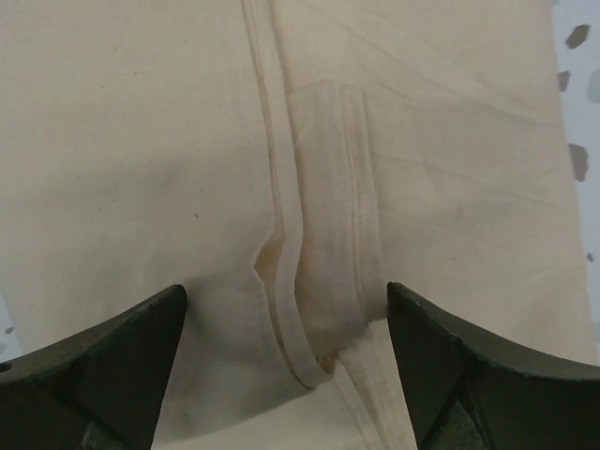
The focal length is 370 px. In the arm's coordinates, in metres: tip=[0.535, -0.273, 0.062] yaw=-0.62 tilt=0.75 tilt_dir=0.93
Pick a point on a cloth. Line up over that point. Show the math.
Cloth: at (279, 121)
Going straight down, the gripper lands at: (286, 283)
Gap right in the image ≈ -0.002 m
Gap up in the image ≈ 0.068 m
Image right, in the arm's axes = (cos(yaw), sin(yaw)) = (cos(-0.62), sin(-0.62)) = (0.814, -0.581)
Image up, in the arm's axes = (-sin(yaw), cos(yaw)) = (0.581, 0.814)
Move = gap right · image right + gap up · image up = -0.002 · (0.814, -0.581) + 0.068 · (0.581, 0.814) = (0.038, 0.057) m
Goal = tip + move = (0.535, -0.273) + (0.038, 0.057) = (0.573, -0.216) m
Distance to move = √(0.038² + 0.057²) = 0.069 m
Already lined up (within 0.02 m)? 0.069 ≥ 0.02, so no
